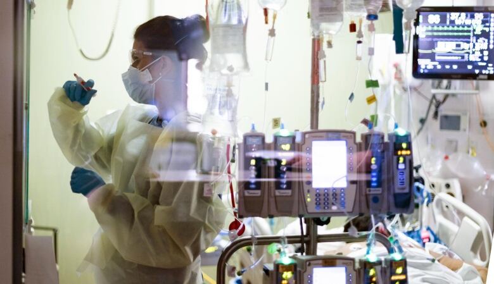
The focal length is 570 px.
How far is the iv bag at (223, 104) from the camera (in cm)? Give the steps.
Edges: (220, 73), (218, 135)
Real size ~ 22.8 cm
Size in pixels = sqrt((220 - 218)**2 + (135 - 73)**2) = 62 px
Distance from the camera = focal length * real size / size in pixels = 570 * 22.8 / 62 = 209.6 cm
